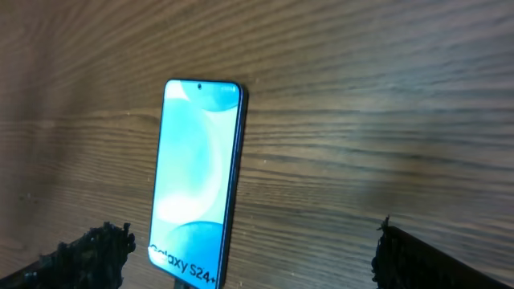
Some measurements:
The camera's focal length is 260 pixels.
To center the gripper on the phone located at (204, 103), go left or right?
Left

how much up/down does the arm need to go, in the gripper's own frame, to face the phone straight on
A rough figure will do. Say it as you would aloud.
Two centimetres up

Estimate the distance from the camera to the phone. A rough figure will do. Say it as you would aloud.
Nineteen centimetres

